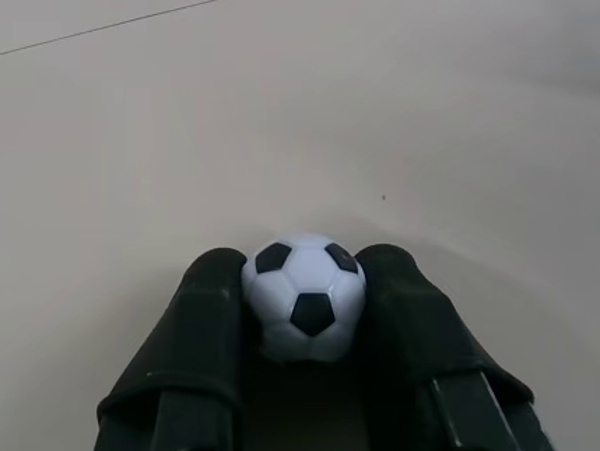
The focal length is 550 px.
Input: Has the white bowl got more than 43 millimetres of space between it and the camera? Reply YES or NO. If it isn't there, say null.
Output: null
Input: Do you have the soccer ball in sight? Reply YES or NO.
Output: YES.
